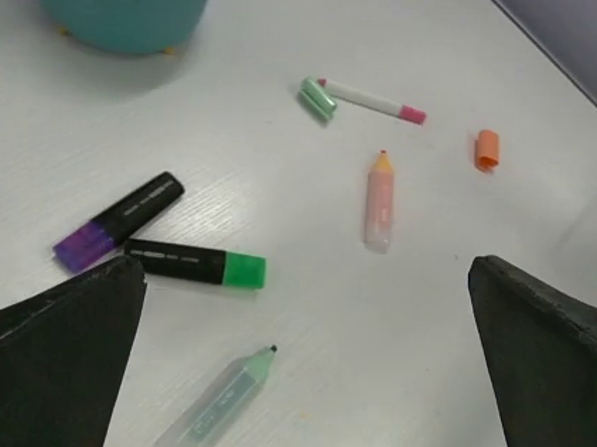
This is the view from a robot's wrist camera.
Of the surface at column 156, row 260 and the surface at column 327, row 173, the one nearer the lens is the surface at column 156, row 260.
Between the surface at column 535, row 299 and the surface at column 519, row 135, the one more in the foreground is the surface at column 535, row 299.
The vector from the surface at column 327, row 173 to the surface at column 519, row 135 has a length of 10.6 in.
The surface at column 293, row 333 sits 16.8 in from the camera.
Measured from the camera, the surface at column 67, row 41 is 18.7 in away.
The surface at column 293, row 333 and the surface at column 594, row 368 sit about 14.0 in from each other.
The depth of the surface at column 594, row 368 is 3.2 in.
